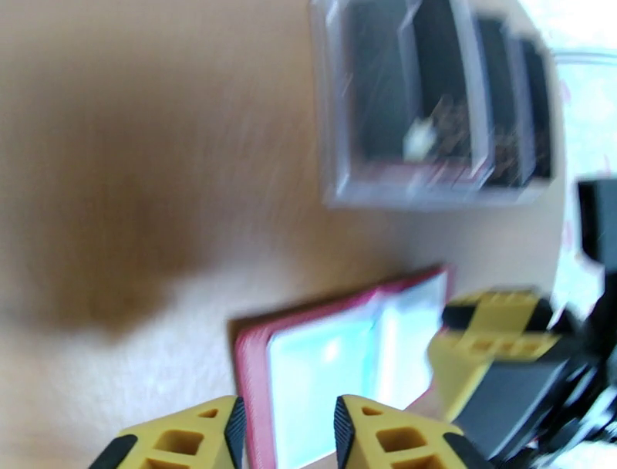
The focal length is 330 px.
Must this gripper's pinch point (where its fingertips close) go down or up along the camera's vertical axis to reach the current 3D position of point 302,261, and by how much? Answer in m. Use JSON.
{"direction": "up", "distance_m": 0.040}

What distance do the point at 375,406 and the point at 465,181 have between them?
0.301 feet

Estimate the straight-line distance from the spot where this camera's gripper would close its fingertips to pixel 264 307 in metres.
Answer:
0.052

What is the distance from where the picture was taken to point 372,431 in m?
0.066

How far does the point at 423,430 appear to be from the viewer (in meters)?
0.062

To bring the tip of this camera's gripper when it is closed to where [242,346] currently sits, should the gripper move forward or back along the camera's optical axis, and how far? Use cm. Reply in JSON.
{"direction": "forward", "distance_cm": 4.0}

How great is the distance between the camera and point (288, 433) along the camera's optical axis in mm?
155

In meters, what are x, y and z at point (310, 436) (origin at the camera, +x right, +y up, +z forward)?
(0.009, -0.111, 0.162)

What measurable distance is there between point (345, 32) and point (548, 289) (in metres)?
0.564

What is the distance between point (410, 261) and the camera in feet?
0.593

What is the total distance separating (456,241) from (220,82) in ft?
0.590

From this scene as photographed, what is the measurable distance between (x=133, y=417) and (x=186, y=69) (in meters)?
0.142

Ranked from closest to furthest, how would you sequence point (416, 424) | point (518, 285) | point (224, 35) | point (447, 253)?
point (416, 424) → point (224, 35) → point (447, 253) → point (518, 285)

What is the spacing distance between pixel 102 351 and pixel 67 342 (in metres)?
0.015

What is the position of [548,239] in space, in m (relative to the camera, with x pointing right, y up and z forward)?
(0.386, 0.005, 0.374)

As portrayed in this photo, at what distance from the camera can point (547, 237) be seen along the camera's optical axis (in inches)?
14.54

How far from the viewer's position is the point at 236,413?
79 millimetres

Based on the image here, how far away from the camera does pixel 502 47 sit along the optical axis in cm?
9.7

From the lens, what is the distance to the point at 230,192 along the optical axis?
0.119 meters

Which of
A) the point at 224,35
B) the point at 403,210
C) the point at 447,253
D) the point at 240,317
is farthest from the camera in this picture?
the point at 447,253

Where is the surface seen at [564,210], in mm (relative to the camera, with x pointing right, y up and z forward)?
(503, 60, 435)

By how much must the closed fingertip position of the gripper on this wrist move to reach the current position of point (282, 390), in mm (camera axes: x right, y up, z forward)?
(-8, -23, 56)

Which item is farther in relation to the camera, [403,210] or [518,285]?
[518,285]

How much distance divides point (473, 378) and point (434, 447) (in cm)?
6.6

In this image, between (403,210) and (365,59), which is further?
(403,210)

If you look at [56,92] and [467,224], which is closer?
[56,92]

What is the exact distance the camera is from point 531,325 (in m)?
0.142
